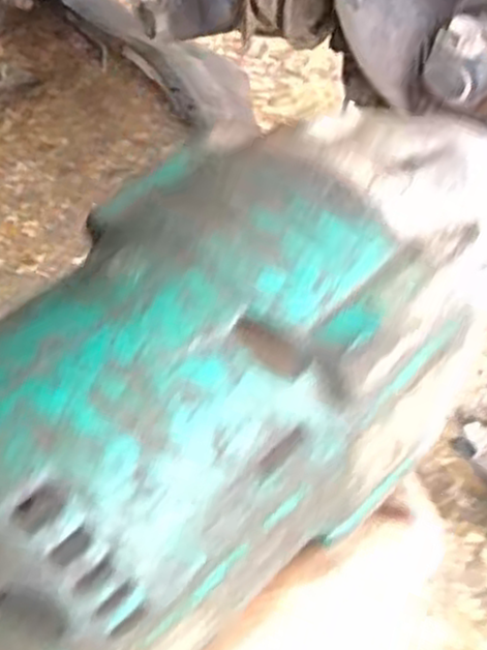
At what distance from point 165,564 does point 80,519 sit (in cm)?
1.3

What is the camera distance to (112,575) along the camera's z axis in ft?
0.288

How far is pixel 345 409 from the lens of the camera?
0.107 metres

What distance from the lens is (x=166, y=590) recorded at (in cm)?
9.3

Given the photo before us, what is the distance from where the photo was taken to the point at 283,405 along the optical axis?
4.07 inches

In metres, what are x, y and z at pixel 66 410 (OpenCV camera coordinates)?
(-0.021, 0.010, 0.093)

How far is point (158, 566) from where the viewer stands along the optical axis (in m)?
0.091

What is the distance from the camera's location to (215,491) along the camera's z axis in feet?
0.317

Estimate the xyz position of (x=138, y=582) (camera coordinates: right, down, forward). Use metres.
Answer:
(-0.012, 0.030, 0.090)

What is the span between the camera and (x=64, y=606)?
0.282ft

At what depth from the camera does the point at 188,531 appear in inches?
3.70

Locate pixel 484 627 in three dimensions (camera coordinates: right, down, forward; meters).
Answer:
(0.142, 0.179, 0.457)

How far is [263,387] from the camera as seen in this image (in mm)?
103
